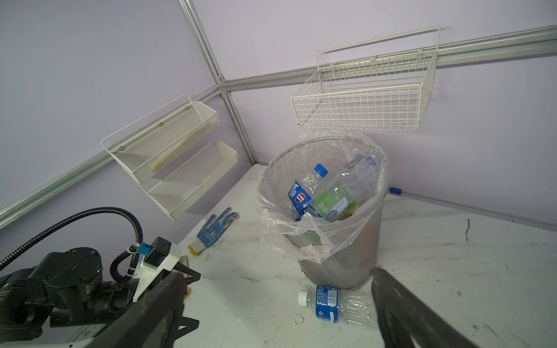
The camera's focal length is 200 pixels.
Seen from the camera, the offset of the blue label located at column 325, row 293 from the white cap located at column 302, row 295 is 4.8 cm to the right, 2.0 cm up and 2.6 cm back.
The pale bluish bottle located at column 337, row 306 reaches the blue label located at column 325, row 293 after moving, by the camera's directions, 1.9 cm to the left, 1.4 cm up and 2.2 cm forward.
